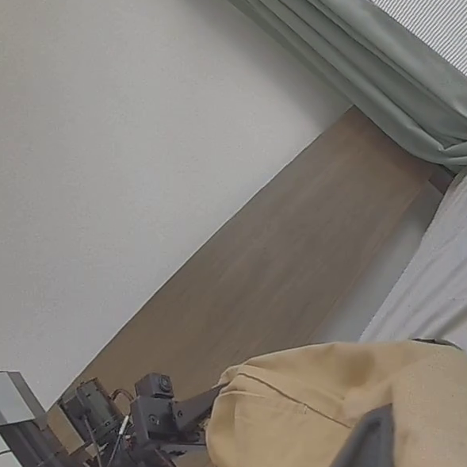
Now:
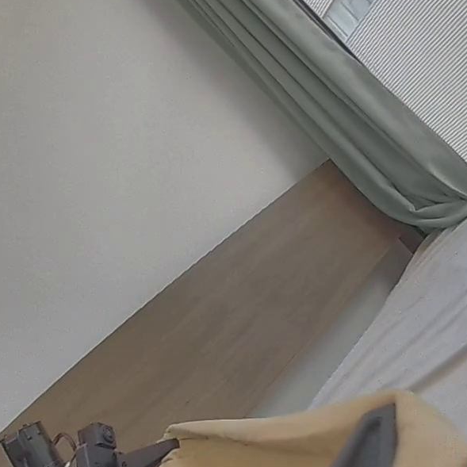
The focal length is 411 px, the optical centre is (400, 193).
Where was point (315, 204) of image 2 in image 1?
[343, 150]
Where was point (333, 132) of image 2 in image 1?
[356, 78]
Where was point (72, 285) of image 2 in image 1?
[112, 251]
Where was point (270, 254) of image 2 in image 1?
[304, 203]
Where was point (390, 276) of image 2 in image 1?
[423, 216]
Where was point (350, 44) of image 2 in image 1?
out of view
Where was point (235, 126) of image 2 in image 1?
[256, 81]
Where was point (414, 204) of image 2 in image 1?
[442, 144]
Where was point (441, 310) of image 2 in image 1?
out of view
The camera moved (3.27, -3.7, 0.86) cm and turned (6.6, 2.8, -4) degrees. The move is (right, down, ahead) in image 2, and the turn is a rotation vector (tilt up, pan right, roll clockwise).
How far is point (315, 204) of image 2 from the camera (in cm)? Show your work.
Match in image 1: (343, 150)
Lens distortion: small
With the camera's turn undone = (343, 150) rotated by (-6.6, -2.8, 4) degrees = (324, 193)
Disparity in y = 193 - 204 = -11 px
Pixels from centre = 193 - 193 = 0 px
Depth = (focal length * move down - pixels from centre * move ahead) / disparity = (411 * (-3.7) - 0 * 0.86) / (-11) = (-1520.7 - 0) / (-11) = -1520.7 / (-11) = 138.2 cm
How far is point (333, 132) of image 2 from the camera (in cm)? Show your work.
Match in image 1: (356, 78)
Lens distortion: small
With the camera's turn undone = (356, 78) rotated by (-6.6, -2.8, 4) degrees = (343, 124)
Disparity in x = 343 - 333 = 10 px
Pixels from centre = 343 - 400 = -57 px
Depth = (focal length * move right - pixels from centre * move ahead) / disparity = (411 * 3.27 - (-57) * 0.86) / 10 = (1343.97 - (-49.02)) / 10 = 1392.99 / 10 = 139.3 cm
